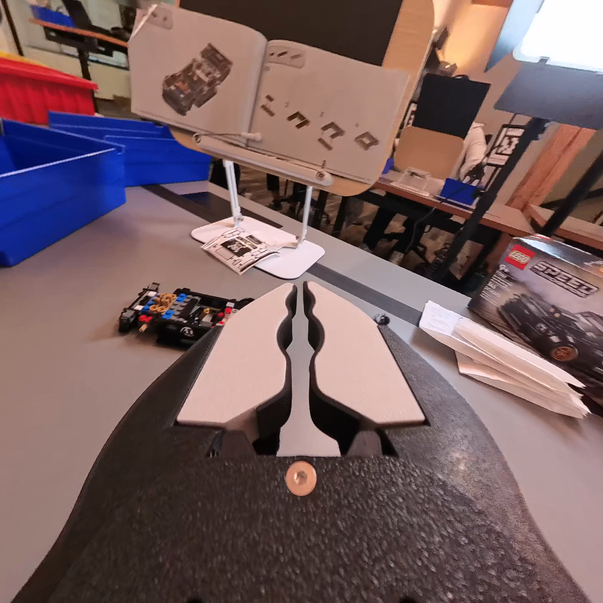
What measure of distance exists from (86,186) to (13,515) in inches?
16.89

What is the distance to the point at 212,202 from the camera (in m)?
0.62

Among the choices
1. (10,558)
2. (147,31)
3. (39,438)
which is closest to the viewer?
(10,558)

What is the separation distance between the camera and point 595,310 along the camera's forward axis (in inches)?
12.47

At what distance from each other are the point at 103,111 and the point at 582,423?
21.791 ft

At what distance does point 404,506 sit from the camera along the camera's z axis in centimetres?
4.6

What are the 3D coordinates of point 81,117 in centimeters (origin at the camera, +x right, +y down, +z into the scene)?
(-52.4, -43.9, 60.3)

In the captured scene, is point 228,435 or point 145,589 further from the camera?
point 228,435

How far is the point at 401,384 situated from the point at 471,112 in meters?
1.64

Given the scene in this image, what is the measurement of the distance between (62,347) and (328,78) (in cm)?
42.1

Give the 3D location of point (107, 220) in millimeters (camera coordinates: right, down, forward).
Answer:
(-338, -141, 442)

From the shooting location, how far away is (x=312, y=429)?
0.747ft

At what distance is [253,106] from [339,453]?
42.5cm

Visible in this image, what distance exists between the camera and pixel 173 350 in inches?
10.35

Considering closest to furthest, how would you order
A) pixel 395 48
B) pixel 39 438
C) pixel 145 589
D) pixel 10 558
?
pixel 145 589, pixel 10 558, pixel 39 438, pixel 395 48

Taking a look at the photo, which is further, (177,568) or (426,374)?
(426,374)

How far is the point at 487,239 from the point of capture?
4.448ft

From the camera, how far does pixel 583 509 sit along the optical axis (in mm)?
223

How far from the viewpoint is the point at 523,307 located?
1.268ft

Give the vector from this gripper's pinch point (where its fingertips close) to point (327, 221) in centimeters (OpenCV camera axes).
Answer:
(28.0, -86.7, 261.7)

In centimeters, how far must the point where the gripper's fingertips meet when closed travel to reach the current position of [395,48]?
35.1

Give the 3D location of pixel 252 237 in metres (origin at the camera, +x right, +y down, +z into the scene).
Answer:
(-0.090, -0.119, 0.470)

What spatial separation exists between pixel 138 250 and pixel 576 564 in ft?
1.88

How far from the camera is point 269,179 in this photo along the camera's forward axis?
244.1 centimetres

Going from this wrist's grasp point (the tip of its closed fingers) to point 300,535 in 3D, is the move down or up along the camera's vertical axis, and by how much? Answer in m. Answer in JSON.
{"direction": "down", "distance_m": 0.048}

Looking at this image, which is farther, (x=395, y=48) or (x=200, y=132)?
(x=200, y=132)

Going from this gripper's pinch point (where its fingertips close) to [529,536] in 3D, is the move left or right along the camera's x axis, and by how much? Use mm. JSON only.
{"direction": "right", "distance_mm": 41}
